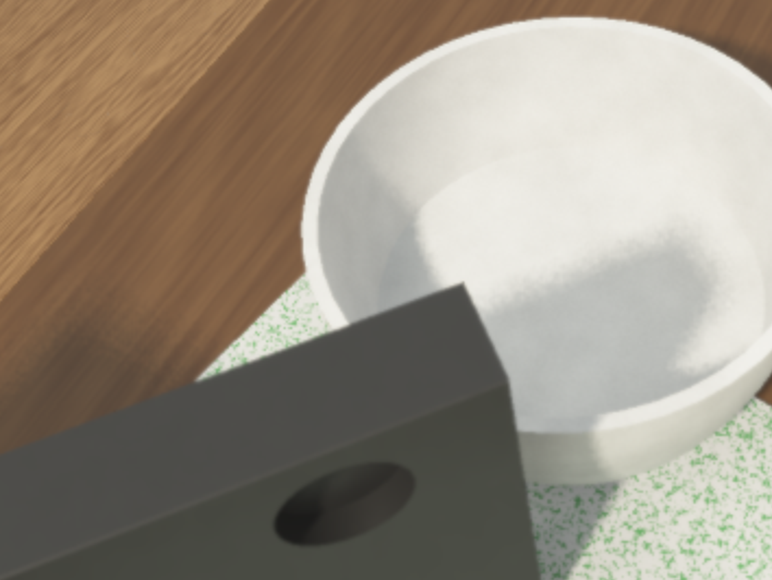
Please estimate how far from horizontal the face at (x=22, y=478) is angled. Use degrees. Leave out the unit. 0
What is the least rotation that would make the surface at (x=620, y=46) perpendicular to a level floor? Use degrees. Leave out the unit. 4
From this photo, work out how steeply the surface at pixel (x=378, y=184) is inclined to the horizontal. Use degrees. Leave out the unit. 77
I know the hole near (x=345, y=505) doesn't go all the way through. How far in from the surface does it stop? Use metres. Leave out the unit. 0.007
